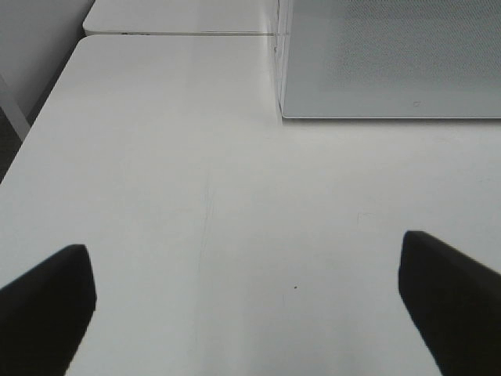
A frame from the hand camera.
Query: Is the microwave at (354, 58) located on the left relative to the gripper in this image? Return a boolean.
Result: false
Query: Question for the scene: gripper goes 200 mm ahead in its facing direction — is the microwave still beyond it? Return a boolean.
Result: true
